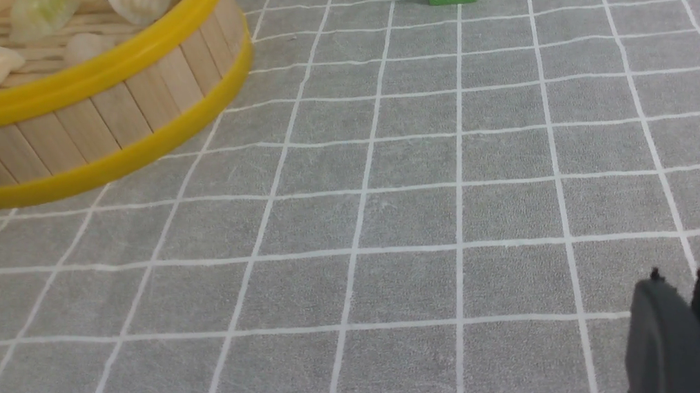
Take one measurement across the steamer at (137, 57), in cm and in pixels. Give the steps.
Real size ≈ 14.1 cm
Edges: (24, 67), (251, 48)
Size in the image = √((251 - 24)² + (67 - 48)²) = 228 px
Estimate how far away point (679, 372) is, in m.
0.083
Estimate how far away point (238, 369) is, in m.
0.254
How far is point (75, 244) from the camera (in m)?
0.316
